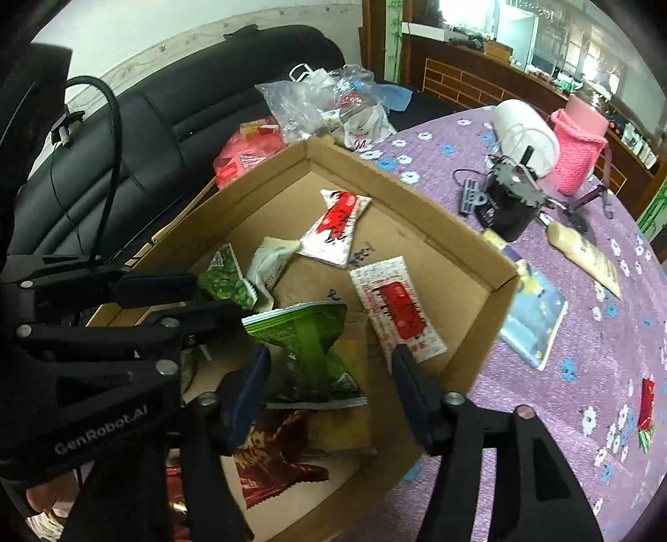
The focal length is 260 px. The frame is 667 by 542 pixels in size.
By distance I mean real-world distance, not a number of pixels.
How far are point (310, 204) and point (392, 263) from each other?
85 millimetres

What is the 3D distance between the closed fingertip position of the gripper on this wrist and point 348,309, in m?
0.036

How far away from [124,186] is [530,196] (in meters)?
0.975

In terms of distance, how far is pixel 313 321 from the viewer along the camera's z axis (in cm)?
12.0

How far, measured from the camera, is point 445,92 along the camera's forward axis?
0.791m

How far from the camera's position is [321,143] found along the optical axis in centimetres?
18.9

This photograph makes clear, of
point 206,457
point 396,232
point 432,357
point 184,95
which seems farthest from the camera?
point 184,95

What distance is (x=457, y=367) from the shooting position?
0.131m

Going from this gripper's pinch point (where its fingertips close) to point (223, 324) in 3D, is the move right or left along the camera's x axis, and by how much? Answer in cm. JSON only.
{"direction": "left", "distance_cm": 5.4}

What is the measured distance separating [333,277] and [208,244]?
0.342 feet

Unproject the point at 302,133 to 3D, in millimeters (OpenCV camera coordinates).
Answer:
(-87, -458, 698)

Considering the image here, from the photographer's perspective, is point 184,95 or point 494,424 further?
point 184,95

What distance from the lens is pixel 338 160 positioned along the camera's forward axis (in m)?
0.189

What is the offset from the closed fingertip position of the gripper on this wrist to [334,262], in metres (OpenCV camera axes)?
(0.002, -0.048, 0.034)

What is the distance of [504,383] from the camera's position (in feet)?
0.456

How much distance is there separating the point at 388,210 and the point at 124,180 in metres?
0.861

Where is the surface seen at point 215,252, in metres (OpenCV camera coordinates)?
(-0.092, -0.024, 0.190)

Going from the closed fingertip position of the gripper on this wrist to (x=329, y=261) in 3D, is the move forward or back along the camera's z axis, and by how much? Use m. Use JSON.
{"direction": "forward", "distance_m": 0.035}

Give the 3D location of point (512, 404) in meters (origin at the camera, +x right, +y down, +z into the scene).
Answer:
(0.127, 0.086, 0.131)

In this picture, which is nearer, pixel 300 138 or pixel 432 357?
pixel 432 357

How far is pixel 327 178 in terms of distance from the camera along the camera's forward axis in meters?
0.215

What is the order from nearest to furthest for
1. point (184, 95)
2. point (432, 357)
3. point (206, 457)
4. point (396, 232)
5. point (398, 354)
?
point (206, 457) < point (398, 354) < point (432, 357) < point (396, 232) < point (184, 95)

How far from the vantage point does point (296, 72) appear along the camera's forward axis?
760 mm

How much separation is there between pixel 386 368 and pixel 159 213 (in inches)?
34.29

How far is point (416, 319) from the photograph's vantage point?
143 millimetres

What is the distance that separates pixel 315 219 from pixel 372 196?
0.049 m

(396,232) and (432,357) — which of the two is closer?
(432,357)
